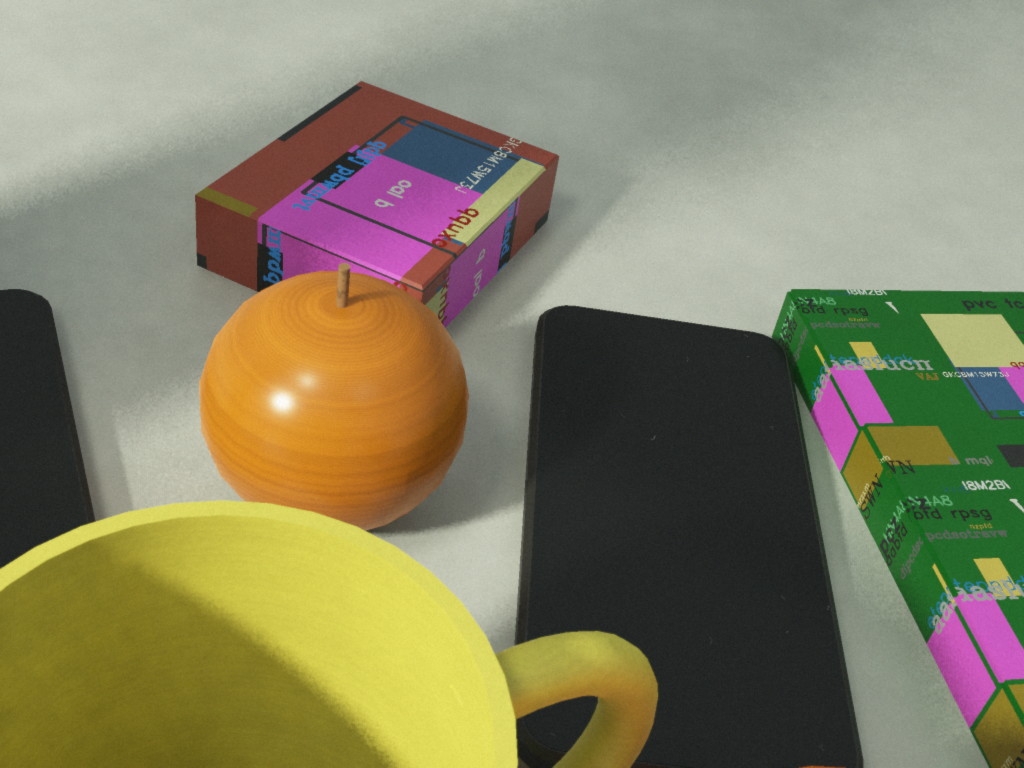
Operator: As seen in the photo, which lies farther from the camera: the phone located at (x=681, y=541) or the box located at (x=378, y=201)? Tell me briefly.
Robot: Farther: the box
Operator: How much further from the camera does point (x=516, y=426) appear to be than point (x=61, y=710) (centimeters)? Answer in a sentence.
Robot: Point (x=516, y=426) is 13.7cm farther back.
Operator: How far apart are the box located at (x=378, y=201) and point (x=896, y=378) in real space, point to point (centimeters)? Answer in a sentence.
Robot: My estimate is 15.3cm.
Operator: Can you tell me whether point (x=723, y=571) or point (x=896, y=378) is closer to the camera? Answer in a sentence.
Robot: Point (x=723, y=571) is nearer the lens.
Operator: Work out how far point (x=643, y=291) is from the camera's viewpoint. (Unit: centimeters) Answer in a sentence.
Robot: Its depth is about 38.8cm.
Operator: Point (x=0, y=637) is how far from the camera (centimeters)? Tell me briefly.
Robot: 17.5cm from the camera.
